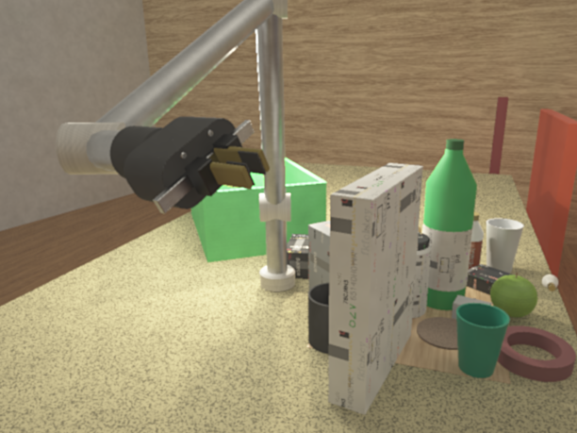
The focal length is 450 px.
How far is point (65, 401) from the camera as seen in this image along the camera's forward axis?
63.3 cm

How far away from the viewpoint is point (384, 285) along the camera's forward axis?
58.1 cm

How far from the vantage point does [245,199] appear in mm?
1061

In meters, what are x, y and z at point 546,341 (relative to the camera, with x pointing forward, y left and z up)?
(0.702, -0.409, -0.197)

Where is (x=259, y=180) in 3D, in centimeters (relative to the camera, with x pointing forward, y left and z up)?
(146.4, 9.2, 11.5)

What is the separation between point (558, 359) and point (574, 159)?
158.1cm

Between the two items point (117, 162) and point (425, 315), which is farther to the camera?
point (425, 315)

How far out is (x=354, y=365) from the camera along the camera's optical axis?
573 millimetres

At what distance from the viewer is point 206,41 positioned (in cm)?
60.1

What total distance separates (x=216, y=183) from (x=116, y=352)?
48.8 cm

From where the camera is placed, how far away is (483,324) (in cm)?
67.7

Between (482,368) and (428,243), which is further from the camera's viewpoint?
(428,243)

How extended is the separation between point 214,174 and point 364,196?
20.2 centimetres

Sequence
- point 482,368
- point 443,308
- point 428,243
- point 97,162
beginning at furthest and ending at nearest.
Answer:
point 443,308 > point 428,243 > point 482,368 > point 97,162

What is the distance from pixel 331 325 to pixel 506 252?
1.874ft

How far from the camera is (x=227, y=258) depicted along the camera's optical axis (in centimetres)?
109.0

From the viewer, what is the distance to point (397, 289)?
64.1cm
